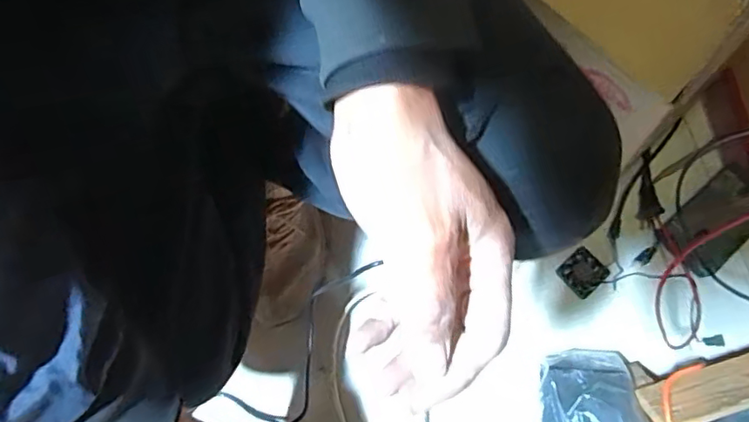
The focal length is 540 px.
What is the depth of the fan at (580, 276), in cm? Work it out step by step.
Endpoints: (567, 257), (598, 288)
Physical size ≈ 5.7 cm
Apparent size = sqrt((598 - 567)^2 + (288 - 257)^2) = 44 px
Distance from the camera = focal length * physical size / apparent size = 540 * 5.7 / 44 = 70.0 cm
